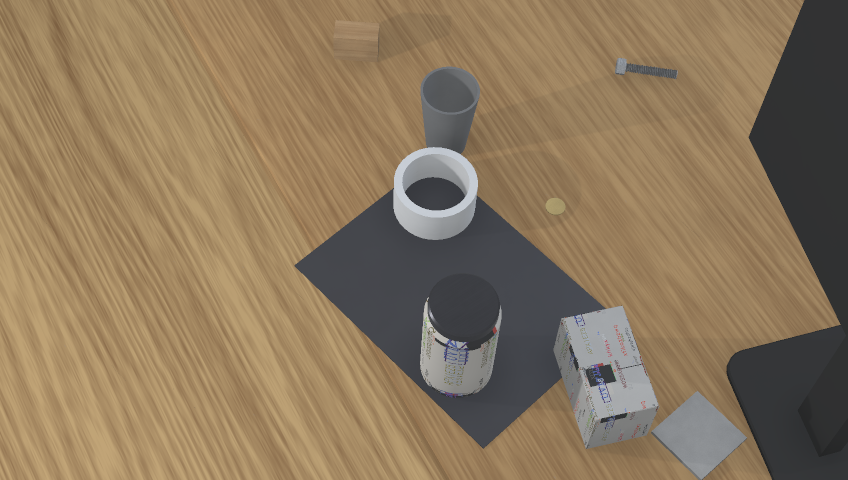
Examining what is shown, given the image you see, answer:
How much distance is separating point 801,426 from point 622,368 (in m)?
0.212

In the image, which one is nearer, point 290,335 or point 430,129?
point 430,129

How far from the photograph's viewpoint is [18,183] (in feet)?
7.948

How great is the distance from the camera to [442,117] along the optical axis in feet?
5.092

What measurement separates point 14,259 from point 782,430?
1.394 metres

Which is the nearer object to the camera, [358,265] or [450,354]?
[450,354]

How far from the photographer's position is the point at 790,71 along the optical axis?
1374 mm

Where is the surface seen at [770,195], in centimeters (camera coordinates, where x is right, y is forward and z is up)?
(40.6, 162.8, 5.2)

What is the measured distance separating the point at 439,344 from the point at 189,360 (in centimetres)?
96.7

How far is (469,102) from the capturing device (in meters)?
1.600

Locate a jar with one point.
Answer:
[460,335]

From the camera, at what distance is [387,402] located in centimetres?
223.4

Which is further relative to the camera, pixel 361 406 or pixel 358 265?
pixel 361 406

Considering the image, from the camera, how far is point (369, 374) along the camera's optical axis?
88.91 inches

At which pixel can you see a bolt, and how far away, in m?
(643, 69), 1.701 m

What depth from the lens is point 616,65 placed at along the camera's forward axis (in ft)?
5.586

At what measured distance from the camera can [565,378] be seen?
4.864 ft

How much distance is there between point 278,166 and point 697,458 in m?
0.580

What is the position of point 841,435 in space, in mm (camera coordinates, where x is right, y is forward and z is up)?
(423, 1407, -198)
